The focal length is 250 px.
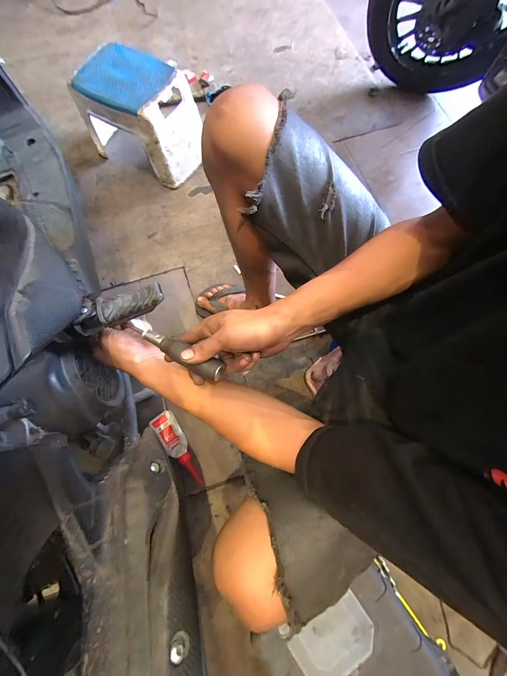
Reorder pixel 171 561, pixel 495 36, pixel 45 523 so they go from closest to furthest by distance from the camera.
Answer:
pixel 45 523 < pixel 171 561 < pixel 495 36

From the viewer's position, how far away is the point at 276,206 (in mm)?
316

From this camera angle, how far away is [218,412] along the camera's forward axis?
0.322 metres

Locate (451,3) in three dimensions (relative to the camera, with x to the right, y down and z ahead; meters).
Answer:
(0.520, -0.880, 0.668)

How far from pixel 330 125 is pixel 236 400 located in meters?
1.090

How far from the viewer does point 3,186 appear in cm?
51.1

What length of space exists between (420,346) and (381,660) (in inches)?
18.40

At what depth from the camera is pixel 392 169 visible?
0.853m

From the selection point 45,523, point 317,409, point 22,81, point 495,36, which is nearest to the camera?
point 45,523

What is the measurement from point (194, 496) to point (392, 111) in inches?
55.60

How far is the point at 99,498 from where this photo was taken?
333 mm

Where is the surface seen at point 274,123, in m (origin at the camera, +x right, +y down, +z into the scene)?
(0.023, -0.231, 0.274)

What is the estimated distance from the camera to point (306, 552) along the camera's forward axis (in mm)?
260

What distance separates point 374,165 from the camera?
86.1 cm

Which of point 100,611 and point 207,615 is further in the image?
point 207,615

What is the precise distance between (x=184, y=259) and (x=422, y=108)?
1.038 meters

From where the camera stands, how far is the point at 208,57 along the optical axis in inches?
44.99

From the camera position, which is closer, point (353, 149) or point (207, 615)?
point (207, 615)

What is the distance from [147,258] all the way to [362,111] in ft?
3.095

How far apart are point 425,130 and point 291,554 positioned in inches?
50.50

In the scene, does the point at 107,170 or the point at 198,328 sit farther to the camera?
the point at 107,170

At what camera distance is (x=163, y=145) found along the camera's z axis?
2.496 ft

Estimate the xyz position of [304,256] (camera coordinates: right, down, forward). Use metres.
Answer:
(0.074, -0.118, 0.368)
